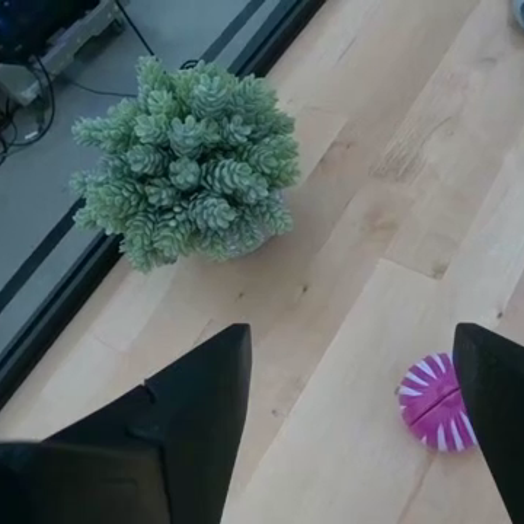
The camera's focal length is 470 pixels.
Would an arrow drawn from the gripper pointing toward the bushy green plant aim to the right or left?
A) right
B) left
-> B
If you push the bushy green plant sideways from its right side, as seen from the camera, does it move toward the gripper or away from the gripper?
A) toward the gripper
B) away from the gripper
-> B
